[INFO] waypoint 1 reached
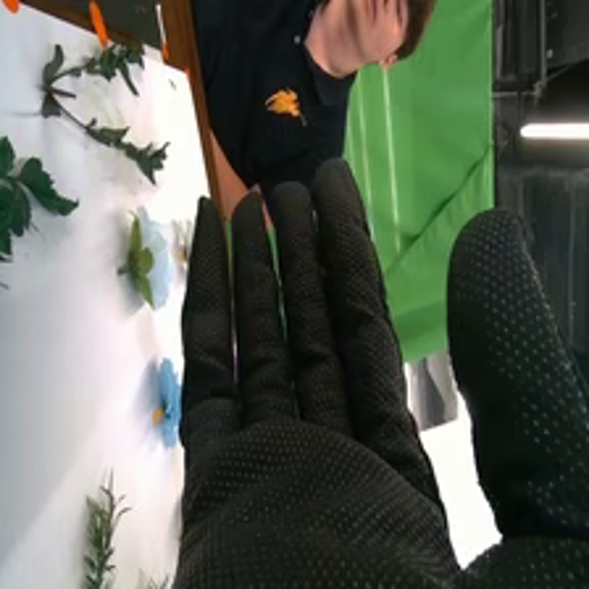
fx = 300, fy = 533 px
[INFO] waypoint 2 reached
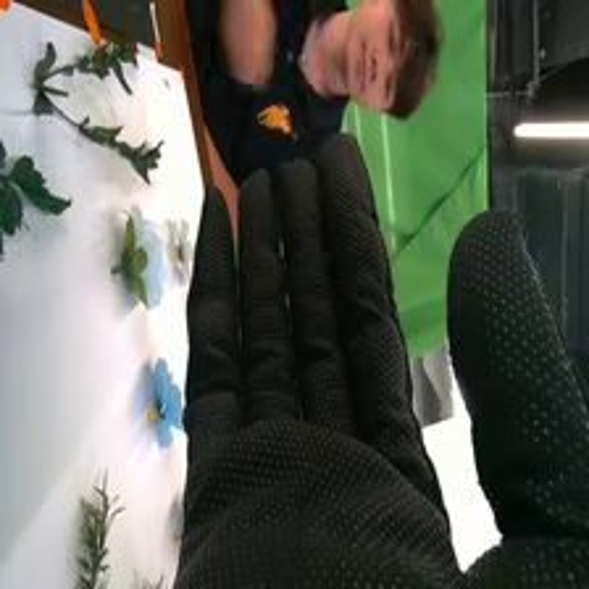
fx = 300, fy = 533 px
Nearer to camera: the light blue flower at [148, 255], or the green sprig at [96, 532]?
green sprig
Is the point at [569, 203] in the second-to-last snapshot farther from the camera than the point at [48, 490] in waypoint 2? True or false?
true
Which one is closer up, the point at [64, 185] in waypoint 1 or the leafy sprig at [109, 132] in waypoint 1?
point at [64, 185] in waypoint 1
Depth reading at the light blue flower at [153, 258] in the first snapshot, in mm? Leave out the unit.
240
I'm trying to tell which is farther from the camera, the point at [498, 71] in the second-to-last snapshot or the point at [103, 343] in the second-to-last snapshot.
point at [498, 71] in the second-to-last snapshot
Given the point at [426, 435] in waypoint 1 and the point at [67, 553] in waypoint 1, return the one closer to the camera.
point at [67, 553] in waypoint 1
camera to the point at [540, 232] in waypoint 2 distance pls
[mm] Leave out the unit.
2068
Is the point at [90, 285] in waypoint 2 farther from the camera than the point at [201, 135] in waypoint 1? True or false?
false
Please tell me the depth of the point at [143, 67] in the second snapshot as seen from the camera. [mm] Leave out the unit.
310
